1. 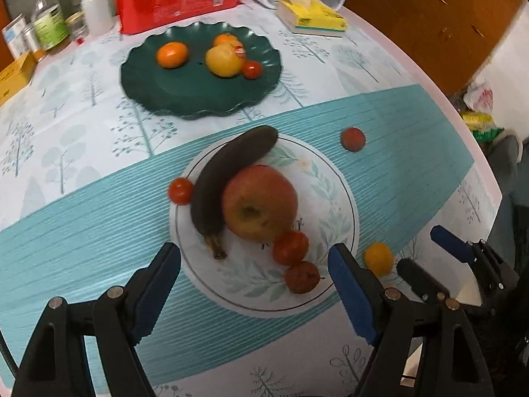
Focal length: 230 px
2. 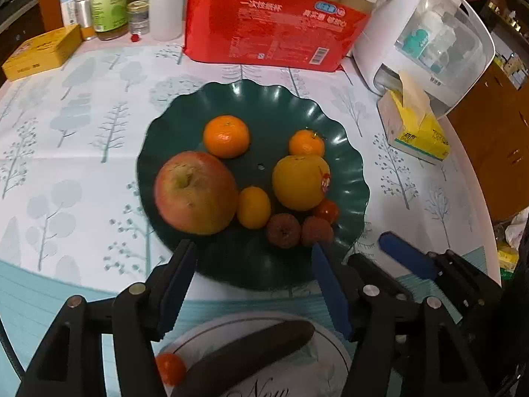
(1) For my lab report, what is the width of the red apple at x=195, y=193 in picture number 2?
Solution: My estimate is 68 mm.
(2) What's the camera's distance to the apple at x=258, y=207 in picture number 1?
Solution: The camera is 177 mm from the apple at x=258, y=207 in picture number 1.
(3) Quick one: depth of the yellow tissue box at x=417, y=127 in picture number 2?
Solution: The depth is 285 mm.
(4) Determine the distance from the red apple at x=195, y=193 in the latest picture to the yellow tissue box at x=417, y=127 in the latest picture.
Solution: Approximately 341 mm.
